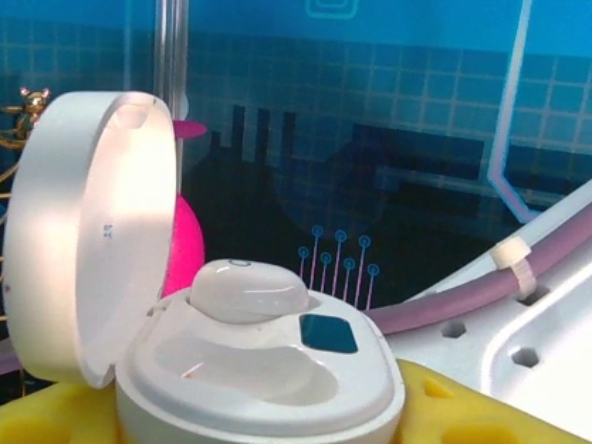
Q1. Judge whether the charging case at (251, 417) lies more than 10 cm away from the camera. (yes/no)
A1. no

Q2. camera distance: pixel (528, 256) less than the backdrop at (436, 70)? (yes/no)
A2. yes

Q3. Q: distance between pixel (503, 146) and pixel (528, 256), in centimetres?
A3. 59.3 cm

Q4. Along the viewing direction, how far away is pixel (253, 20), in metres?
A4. 0.803 m

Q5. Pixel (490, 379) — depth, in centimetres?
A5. 13.5 cm

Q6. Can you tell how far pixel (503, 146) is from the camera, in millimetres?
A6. 707 mm

